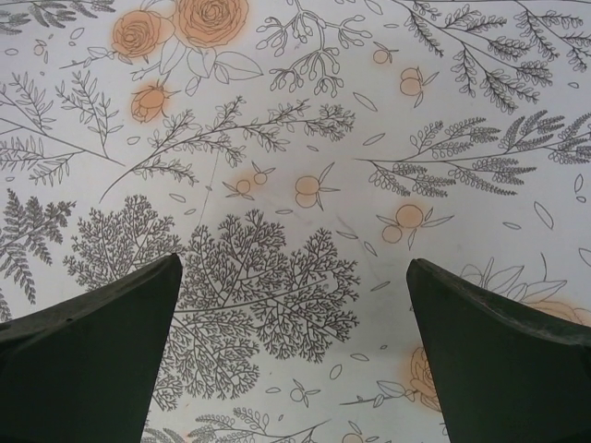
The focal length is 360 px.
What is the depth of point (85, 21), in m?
0.194
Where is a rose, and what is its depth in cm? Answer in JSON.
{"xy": [208, 23], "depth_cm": 18.4}
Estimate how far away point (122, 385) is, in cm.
10.2
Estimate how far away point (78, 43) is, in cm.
19.3
